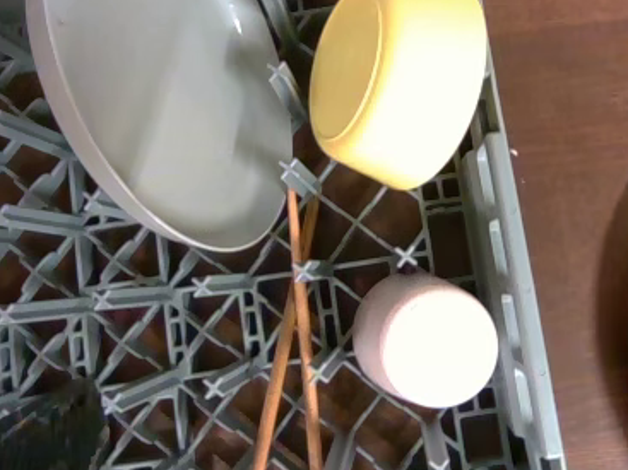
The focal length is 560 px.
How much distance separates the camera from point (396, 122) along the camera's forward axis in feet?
0.848

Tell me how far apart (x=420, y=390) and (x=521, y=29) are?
261mm

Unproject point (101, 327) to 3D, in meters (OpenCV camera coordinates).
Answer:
(-0.139, 0.061, 0.389)

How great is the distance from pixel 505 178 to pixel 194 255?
207 millimetres

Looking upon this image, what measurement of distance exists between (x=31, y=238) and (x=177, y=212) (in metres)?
0.183

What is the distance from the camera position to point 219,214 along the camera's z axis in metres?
0.301

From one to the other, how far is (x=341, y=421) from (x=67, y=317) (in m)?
0.185

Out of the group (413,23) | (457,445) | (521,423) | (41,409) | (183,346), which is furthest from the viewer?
(183,346)

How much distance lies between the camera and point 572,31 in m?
0.363

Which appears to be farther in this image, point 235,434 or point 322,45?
point 235,434

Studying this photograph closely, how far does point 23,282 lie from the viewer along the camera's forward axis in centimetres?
39.8

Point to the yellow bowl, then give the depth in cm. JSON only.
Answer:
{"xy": [402, 72], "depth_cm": 24.9}

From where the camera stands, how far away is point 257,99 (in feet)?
1.155

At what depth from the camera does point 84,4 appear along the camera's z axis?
24.2 centimetres

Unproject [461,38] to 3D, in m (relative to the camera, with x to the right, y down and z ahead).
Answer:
(0.069, -0.092, 0.249)

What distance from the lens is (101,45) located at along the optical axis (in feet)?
0.821

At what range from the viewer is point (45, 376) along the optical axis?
385mm

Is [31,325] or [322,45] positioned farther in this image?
[31,325]
